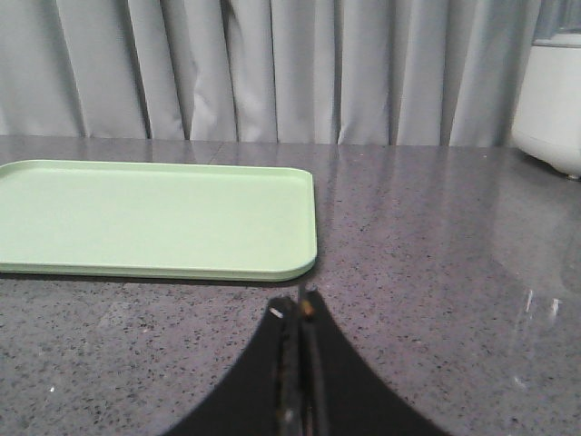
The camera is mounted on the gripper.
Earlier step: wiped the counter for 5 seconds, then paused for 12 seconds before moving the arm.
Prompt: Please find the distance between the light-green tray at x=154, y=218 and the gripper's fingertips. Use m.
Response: ~0.34 m

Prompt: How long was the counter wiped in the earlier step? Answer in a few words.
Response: 5 seconds

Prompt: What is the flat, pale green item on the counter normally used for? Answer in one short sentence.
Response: It is normally used for holding or carrying things, or as a surface to work on.

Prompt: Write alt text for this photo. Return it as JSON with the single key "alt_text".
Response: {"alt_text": "A pale green rectangular tray or board on a dark speckled counter, with a grey pleated backdrop behind and a white object at the right edge."}

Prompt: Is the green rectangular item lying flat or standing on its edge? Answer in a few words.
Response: Lying flat

